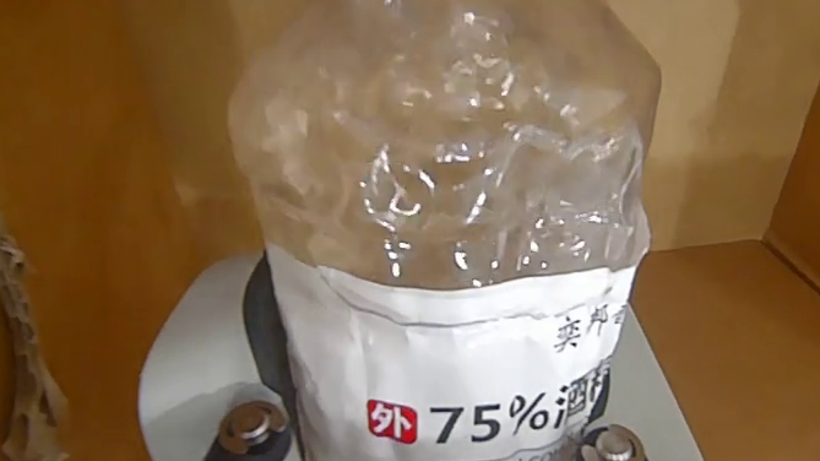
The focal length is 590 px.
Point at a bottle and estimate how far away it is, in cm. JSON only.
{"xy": [444, 168], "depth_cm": 7.5}
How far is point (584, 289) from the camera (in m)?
0.08
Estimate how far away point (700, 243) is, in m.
0.30
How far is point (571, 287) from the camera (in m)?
0.08
